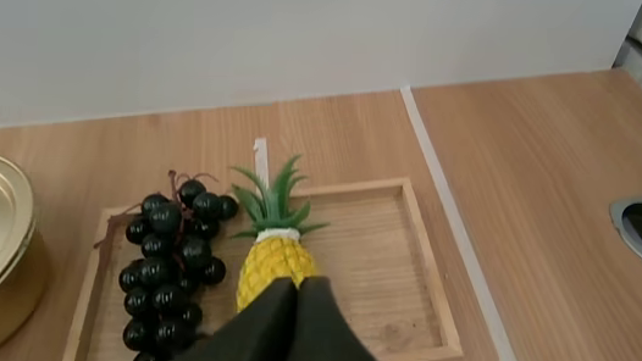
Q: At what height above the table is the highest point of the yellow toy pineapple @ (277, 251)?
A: 2.7 inches.
